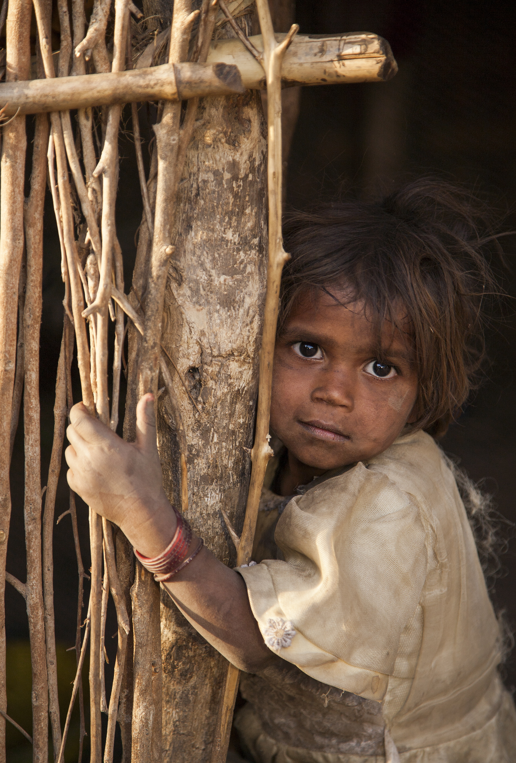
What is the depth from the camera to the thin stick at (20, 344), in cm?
90.0
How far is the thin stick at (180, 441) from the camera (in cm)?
88.7
